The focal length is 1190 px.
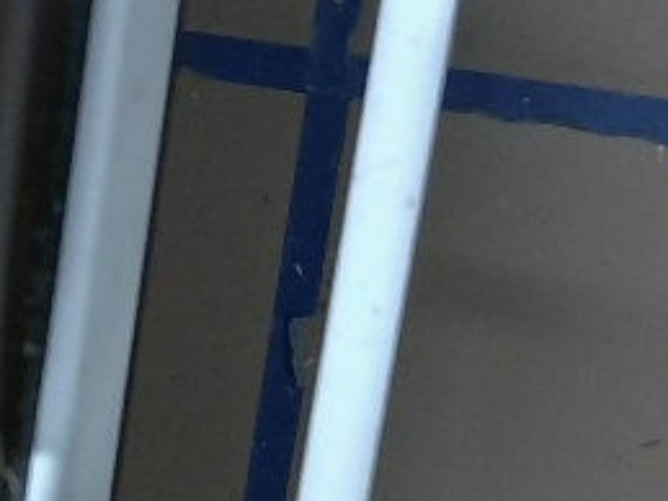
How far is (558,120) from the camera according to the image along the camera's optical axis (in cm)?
25.7

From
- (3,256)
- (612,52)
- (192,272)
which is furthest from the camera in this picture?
(192,272)

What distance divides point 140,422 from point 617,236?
0.382 feet

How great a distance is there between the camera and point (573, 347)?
259mm

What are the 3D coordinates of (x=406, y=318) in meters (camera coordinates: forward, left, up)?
(0.265, -0.016, -0.015)

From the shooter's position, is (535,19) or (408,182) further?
(535,19)

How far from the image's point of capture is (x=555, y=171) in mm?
257

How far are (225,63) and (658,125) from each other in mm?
94

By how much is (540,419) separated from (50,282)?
0.144 metres

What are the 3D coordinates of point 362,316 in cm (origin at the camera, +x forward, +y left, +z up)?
(15.4, -0.4, -0.9)

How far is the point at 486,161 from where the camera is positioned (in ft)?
0.853

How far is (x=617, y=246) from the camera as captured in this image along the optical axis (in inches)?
10.08

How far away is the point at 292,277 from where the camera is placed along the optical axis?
0.270 m

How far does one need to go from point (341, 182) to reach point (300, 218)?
12mm

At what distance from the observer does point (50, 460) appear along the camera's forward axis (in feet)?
0.490

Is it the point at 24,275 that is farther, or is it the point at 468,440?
the point at 468,440

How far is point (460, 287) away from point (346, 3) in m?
0.067

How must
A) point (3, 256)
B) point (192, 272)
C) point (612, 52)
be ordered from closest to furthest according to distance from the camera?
1. point (3, 256)
2. point (612, 52)
3. point (192, 272)

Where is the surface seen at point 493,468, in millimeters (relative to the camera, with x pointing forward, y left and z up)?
(265, -35, -48)

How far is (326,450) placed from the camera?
6.19 inches

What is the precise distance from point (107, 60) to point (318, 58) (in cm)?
11.8

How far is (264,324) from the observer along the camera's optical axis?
27.2 centimetres

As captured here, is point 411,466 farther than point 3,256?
Yes
